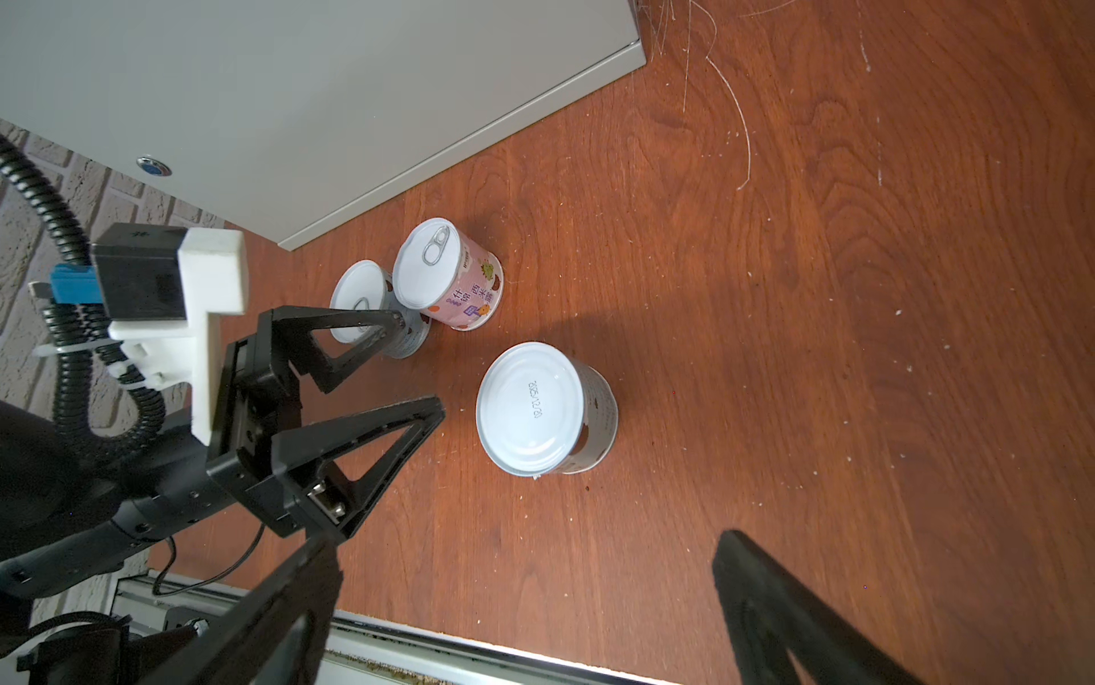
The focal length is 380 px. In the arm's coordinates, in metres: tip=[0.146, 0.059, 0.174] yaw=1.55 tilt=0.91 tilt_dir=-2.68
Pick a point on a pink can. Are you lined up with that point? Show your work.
Pink can: pixel (446, 274)
Going straight down, the gripper lands at: (665, 498)
Gap right in the image ≈ -0.136 m
Gap up in the image ≈ 0.153 m
Image right, in the arm's axes = (cos(yaw), sin(yaw)) = (cos(1.55), sin(1.55)) = (0.021, 1.000)
Image up, in the arm's axes = (-sin(yaw), cos(yaw)) = (-1.000, 0.021)
Move = gap right × image right + gap up × image up = -0.136 × (0.021, 1.000) + 0.153 × (-1.000, 0.021) = (-0.156, -0.133) m
Goal = tip + move = (0.146, 0.059) + (-0.156, -0.133) = (-0.010, -0.074) m
Length of the move = √((-0.156)² + (-0.133)²) = 0.205 m
Lined up (within 0.02 m)? 0.205 ≥ 0.02, so no
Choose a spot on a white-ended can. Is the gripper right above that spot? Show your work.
White-ended can: pixel (545, 405)
Going straight down, the gripper lands at: (665, 498)
Gap right in the image ≈ -0.052 m
Gap up in the image ≈ 0.052 m
Image right, in the arm's axes = (cos(yaw), sin(yaw)) = (cos(1.55), sin(1.55)) = (0.021, 1.000)
Image up, in the arm's axes = (-sin(yaw), cos(yaw)) = (-1.000, 0.021)
Move = gap right × image right + gap up × image up = -0.052 × (0.021, 1.000) + 0.052 × (-1.000, 0.021) = (-0.053, -0.051) m
Goal = tip + move = (0.146, 0.059) + (-0.053, -0.051) = (0.093, 0.008) m
Length of the move = √((-0.053)² + (-0.051)²) = 0.074 m
Lined up (within 0.02 m)? 0.074 ≥ 0.02, so no
